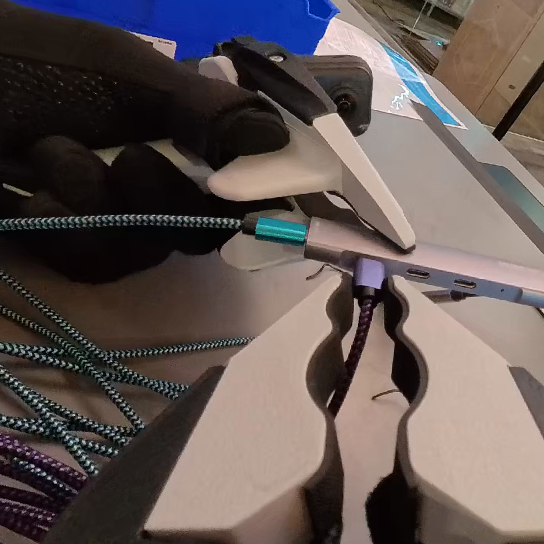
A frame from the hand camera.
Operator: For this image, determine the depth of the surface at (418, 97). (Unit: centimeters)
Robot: 67.8 centimeters
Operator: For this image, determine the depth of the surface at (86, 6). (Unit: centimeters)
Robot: 32.7 centimeters
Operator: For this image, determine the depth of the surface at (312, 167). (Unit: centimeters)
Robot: 17.8 centimeters
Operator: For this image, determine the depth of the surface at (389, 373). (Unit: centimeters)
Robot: 25.9 centimeters
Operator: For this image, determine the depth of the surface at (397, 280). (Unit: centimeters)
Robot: 12.3 centimeters
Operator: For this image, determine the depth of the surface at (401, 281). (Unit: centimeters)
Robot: 12.3 centimeters
